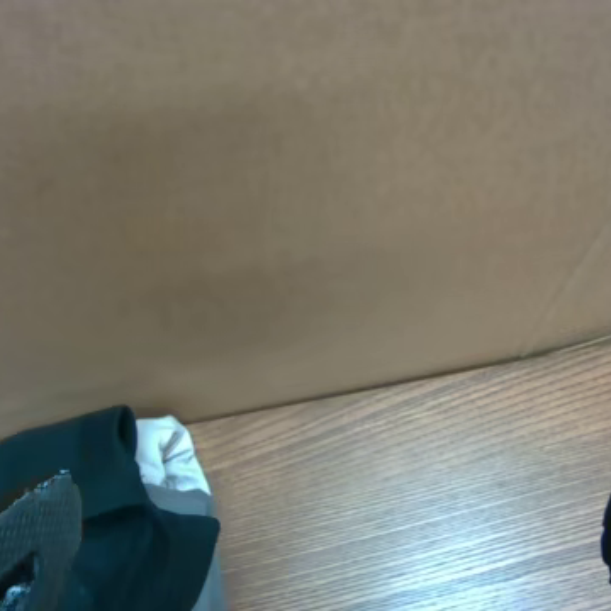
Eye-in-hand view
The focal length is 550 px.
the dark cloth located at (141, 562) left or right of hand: left
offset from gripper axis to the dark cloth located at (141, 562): left 10 cm / down 17 cm
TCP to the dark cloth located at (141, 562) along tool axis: 12 cm
